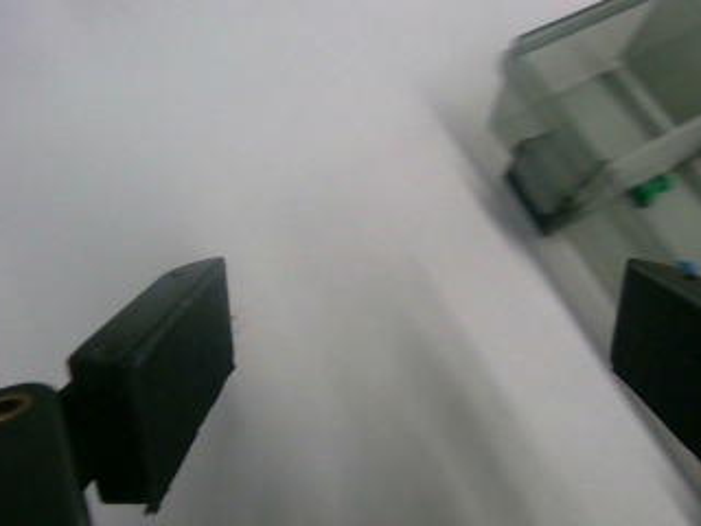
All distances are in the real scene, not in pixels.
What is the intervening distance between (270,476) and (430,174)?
11.4 centimetres

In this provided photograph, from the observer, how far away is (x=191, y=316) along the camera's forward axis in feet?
0.272

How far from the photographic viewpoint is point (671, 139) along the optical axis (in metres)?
0.128

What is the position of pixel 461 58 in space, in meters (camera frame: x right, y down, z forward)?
(0.045, -0.083, 0.190)

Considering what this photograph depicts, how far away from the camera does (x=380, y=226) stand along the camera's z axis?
168 millimetres

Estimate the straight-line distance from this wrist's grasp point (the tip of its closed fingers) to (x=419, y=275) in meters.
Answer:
0.050

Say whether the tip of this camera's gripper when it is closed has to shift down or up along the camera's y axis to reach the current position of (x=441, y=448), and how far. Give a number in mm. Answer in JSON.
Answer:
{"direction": "down", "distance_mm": 50}

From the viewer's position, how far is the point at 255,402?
0.150 m

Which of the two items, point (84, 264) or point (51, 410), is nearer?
point (51, 410)

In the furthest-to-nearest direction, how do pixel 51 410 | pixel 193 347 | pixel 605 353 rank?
pixel 605 353 > pixel 193 347 > pixel 51 410

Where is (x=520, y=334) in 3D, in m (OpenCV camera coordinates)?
(0.056, 0.023, 0.153)

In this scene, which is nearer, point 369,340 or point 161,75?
point 369,340

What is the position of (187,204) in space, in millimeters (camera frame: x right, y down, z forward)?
(-58, -21, 174)

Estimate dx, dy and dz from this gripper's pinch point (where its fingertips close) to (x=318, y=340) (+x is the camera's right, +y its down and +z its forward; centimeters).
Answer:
(-2.5, 1.9, 4.4)

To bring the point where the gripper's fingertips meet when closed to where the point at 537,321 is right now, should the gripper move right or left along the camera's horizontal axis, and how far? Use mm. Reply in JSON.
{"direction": "right", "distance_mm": 47}

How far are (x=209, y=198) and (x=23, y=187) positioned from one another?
69 millimetres

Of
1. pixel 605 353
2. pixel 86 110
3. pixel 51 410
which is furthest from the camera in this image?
pixel 86 110

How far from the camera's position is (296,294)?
16.1 cm

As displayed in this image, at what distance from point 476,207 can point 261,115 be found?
0.089 metres

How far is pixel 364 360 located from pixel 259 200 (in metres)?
0.068

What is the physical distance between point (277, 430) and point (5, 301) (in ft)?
0.338

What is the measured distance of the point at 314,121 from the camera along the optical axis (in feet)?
0.601

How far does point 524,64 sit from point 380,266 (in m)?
0.077

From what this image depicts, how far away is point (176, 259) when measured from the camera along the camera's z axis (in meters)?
0.167

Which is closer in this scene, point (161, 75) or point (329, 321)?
point (329, 321)

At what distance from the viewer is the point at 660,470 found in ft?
0.452

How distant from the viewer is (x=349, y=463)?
14.3cm
